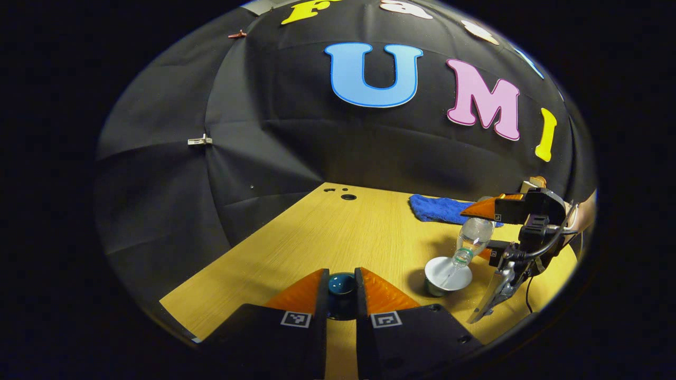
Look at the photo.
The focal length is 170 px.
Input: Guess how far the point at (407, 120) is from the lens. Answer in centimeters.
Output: 49.3 centimeters
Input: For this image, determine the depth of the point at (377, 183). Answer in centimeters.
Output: 64.2 centimeters
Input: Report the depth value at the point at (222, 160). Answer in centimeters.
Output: 53.7 centimeters
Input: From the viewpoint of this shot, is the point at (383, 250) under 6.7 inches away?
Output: no
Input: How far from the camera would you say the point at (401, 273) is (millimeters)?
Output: 253 millimeters
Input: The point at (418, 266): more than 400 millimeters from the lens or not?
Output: no
